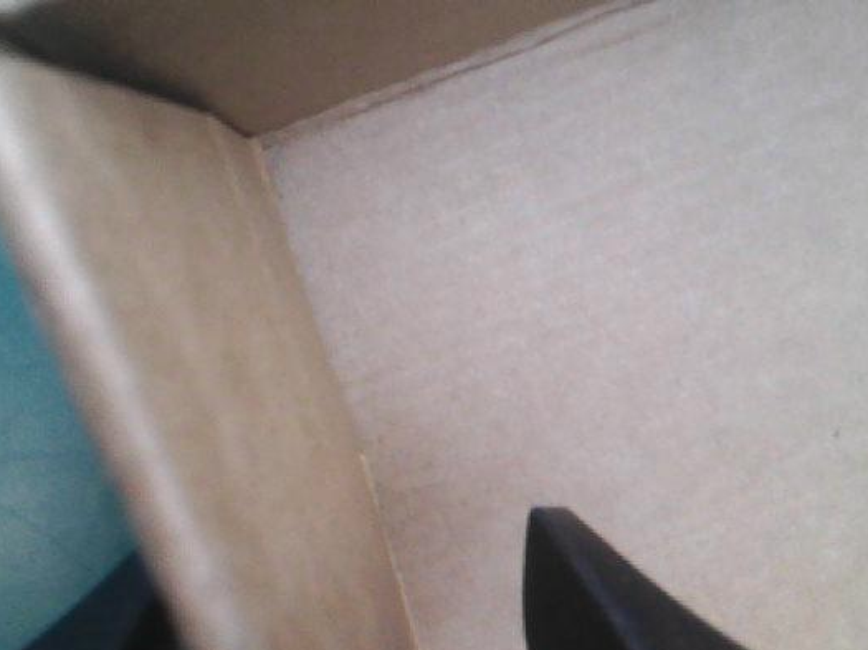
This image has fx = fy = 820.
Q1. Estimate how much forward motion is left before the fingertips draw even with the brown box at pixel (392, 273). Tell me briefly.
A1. Estimated 0.037 meters.

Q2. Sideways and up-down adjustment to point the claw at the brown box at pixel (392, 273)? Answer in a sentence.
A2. Translate 0.005 meters right and 0.035 meters up.

